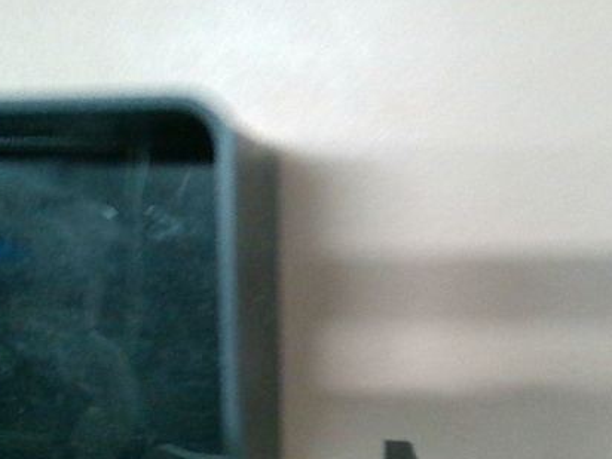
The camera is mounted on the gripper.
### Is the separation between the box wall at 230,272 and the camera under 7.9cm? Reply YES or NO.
NO

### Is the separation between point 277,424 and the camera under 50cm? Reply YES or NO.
YES

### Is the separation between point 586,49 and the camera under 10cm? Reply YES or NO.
NO

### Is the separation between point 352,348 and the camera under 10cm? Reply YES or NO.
NO

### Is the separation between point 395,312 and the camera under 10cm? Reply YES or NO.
NO

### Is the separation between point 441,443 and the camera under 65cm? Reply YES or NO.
YES

